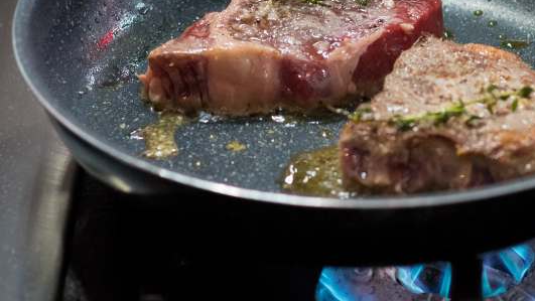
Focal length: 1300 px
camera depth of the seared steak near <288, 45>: 0.541m
